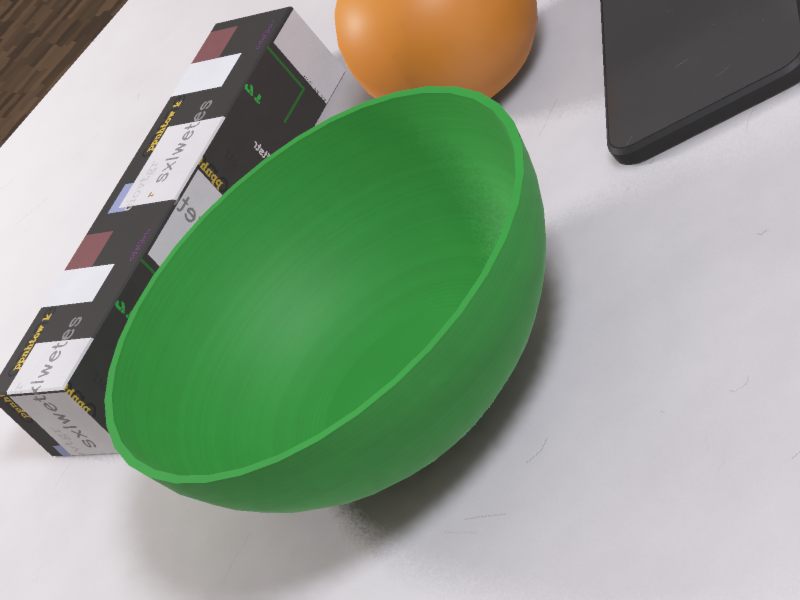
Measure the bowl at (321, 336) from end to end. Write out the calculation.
Real size: about 15.3 cm
Edges: (169, 488), (520, 138)
Size in pixels = sqrt((520 - 169)^2 + (488 - 138)^2) = 496 px
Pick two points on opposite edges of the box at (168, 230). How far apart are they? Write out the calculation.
Real size: about 20.0 cm
Edges: (39, 444), (298, 16)
Size in pixels = sqrt((298 - 39)^2 + (444 - 16)^2) = 500 px
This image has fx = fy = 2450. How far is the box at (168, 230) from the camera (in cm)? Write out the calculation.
Distance from the camera = focal length * real size / size in pixels = 2450 * 20.0 / 500 = 98.0 cm
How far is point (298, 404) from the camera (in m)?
0.837
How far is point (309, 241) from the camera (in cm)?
85.6
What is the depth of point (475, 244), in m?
0.826
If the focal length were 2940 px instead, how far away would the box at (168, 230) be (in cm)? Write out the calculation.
Distance from the camera = focal length * real size / size in pixels = 2940 * 20.0 / 500 = 117.6 cm
